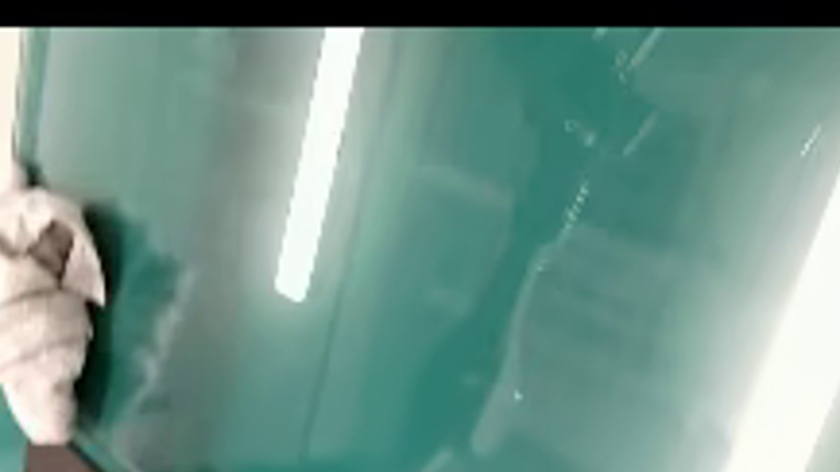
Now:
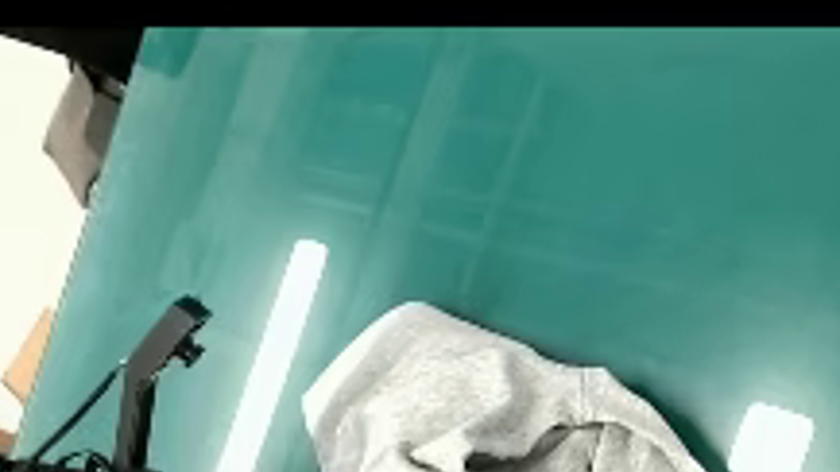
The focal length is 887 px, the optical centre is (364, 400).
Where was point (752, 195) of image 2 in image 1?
out of view
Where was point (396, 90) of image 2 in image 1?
out of view
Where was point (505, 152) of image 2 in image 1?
out of view
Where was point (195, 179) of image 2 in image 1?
out of view
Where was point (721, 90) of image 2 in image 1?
out of view
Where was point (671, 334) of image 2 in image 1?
out of view
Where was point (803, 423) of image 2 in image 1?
out of view
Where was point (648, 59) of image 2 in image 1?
out of view
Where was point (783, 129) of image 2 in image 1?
out of view
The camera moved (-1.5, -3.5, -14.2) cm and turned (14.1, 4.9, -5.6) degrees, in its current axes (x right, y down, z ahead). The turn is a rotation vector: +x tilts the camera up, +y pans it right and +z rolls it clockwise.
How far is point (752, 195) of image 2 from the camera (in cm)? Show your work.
In image 1: out of view, so can't triangulate
Depth by eye ≈ 46.0 cm
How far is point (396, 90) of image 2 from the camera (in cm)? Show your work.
In image 1: out of view, so can't triangulate
Depth by eye ≈ 64.2 cm
